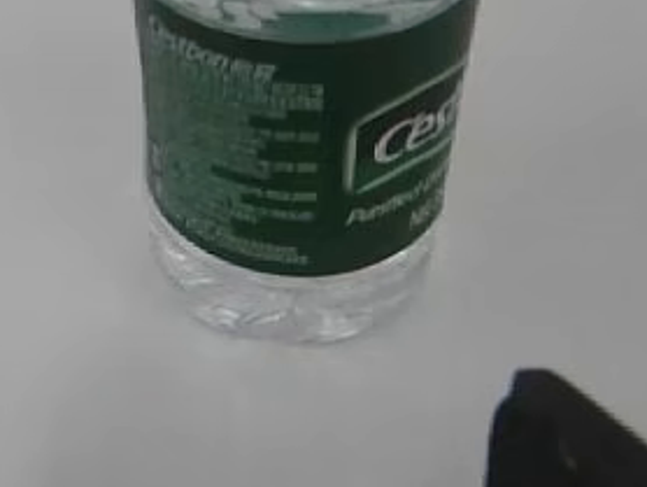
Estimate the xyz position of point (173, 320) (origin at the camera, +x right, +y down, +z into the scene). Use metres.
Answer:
(-0.030, 0.016, 0.230)

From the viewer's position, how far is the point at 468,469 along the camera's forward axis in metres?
0.21

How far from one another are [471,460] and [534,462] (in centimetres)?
10.8

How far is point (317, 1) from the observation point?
16.4 cm

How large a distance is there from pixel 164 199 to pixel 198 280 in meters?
0.02

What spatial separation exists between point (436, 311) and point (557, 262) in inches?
1.14

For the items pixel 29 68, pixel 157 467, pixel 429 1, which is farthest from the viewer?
pixel 29 68

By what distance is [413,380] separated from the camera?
8.83 inches

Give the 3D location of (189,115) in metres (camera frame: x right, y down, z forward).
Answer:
(-0.022, -0.021, 0.185)

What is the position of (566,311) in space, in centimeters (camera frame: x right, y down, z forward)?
(4.8, 1.3, 23.6)

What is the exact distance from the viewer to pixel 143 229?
246 mm

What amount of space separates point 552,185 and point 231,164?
0.317 feet

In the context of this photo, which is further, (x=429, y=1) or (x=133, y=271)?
(x=133, y=271)

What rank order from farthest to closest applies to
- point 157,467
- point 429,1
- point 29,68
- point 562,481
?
point 29,68 → point 157,467 → point 429,1 → point 562,481

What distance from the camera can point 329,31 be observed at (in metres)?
0.17

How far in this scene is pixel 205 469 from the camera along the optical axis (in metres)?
0.21

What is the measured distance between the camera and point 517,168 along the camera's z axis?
26.2 centimetres

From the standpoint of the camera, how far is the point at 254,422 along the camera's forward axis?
21.6cm

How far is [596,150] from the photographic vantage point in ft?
0.87

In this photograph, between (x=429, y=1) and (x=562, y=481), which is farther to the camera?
(x=429, y=1)

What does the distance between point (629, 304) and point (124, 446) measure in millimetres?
104

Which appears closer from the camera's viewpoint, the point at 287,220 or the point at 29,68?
the point at 287,220
